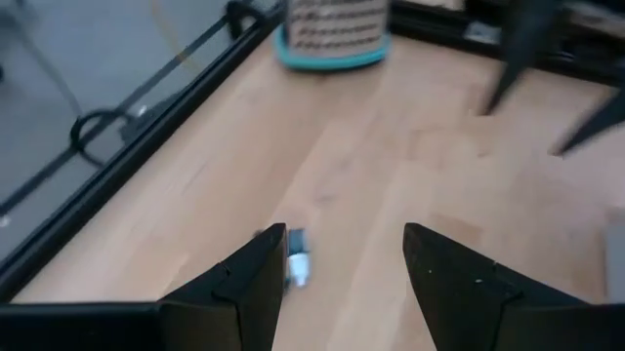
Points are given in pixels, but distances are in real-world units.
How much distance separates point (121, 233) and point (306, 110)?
243mm

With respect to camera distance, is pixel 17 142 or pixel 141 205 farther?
pixel 17 142

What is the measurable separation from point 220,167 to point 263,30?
246mm

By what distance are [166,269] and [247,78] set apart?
0.882ft

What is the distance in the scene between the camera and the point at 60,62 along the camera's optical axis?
1.898 m

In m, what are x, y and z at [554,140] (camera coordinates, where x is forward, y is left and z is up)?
(0.362, -0.276, 0.044)

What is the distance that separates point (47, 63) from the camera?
1895mm

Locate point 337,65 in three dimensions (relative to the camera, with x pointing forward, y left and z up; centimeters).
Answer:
(41.8, -2.9, 15.0)

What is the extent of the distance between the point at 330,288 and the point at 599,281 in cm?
23.3

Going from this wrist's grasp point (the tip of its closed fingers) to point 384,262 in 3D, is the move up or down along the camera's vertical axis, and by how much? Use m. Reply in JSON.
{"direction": "down", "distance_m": 0.057}

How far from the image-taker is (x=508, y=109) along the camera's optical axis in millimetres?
392

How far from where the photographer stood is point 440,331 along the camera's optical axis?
8.2cm

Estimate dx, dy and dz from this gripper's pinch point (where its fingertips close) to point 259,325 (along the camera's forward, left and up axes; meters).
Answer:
(-0.036, 0.023, -0.015)

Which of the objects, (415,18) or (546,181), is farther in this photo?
(415,18)

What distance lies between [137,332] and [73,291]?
31.6cm

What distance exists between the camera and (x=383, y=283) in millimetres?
275

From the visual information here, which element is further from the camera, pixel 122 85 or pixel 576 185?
pixel 122 85

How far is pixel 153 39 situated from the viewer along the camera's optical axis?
2.025m

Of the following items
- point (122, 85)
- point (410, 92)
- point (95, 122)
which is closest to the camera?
point (410, 92)

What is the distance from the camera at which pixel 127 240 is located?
0.302 meters

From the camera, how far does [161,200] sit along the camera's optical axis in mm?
326

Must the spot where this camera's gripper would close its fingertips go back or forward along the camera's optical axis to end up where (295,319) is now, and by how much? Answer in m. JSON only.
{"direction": "forward", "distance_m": 0.150}

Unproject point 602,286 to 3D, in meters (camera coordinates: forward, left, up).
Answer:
(0.269, -0.247, -0.092)

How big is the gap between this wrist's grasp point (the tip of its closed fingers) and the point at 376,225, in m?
0.204

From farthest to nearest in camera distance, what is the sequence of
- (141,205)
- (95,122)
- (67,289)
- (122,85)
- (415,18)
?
1. (122,85)
2. (95,122)
3. (415,18)
4. (141,205)
5. (67,289)

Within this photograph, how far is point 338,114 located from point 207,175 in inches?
6.74

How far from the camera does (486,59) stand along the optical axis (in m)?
0.448
